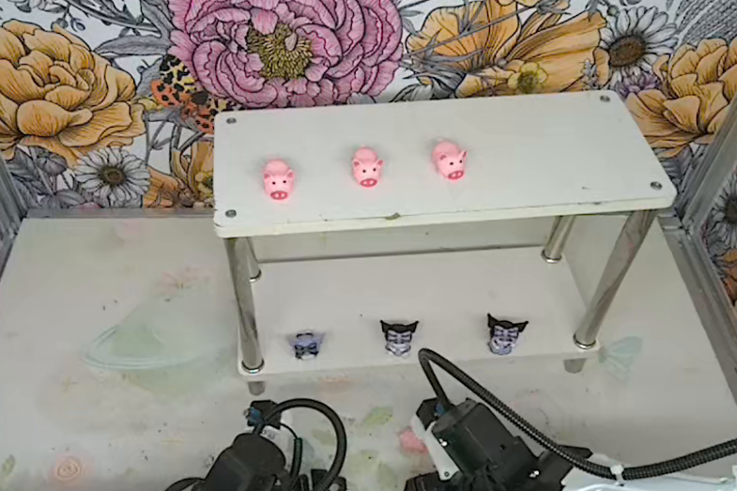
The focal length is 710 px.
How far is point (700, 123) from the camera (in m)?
1.147
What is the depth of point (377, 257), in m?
1.112
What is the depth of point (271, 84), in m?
1.071
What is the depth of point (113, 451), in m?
0.947
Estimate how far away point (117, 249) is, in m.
1.181
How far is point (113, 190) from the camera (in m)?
1.235
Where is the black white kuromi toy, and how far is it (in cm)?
(398, 336), 93.8 cm
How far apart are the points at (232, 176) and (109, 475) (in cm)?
43.3
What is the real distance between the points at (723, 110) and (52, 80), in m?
1.037
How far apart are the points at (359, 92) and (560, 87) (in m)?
0.309
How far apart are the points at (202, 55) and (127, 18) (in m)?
0.113
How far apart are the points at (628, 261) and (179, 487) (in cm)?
56.8
